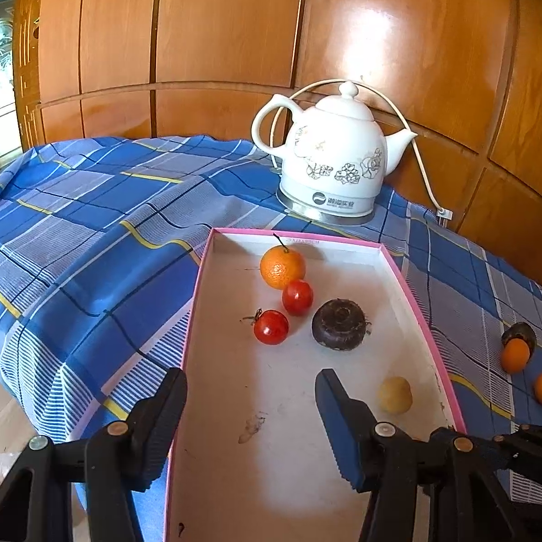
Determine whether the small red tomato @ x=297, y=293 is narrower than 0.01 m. no
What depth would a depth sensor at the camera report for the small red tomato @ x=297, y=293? It's 0.222 m away.
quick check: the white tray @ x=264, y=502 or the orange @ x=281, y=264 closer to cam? It looks like the white tray is nearer.
